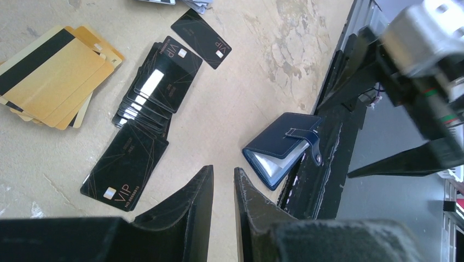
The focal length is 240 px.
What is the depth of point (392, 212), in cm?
50.9
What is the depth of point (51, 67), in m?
0.22
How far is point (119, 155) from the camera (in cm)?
25.6
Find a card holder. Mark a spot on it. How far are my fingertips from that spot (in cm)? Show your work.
Where the fingertips would meet: at (222, 171), depth: about 14.8 cm
Card holder: at (273, 153), depth: about 30.8 cm
Forward = object depth - fingertip depth = 30.8 - 14.8 = 16.0 cm
Right of the fingertips: about 5.7 cm
Down from the fingertips: about 0.2 cm
Total distance = sqrt(forward^2 + right^2 + down^2) = sqrt(16.0^2 + 5.7^2 + 0.2^2) = 17.0 cm
